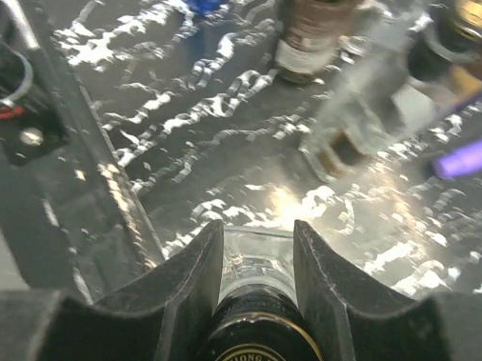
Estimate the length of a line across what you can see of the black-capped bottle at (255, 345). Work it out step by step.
Real size ≈ 2.5 cm
Endpoints: (201, 345), (315, 345)
Apparent size = 315 - 201 = 114 px
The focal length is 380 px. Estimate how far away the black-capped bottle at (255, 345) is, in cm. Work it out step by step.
Distance from the camera = focal length × real size / apparent size = 380 × 2.5 / 114 = 8.3 cm
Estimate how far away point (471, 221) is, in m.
0.445
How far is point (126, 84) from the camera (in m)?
0.443
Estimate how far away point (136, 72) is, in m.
0.446
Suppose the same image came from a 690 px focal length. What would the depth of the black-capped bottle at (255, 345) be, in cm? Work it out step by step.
Distance from the camera = focal length × real size / apparent size = 690 × 2.5 / 114 = 15.1 cm
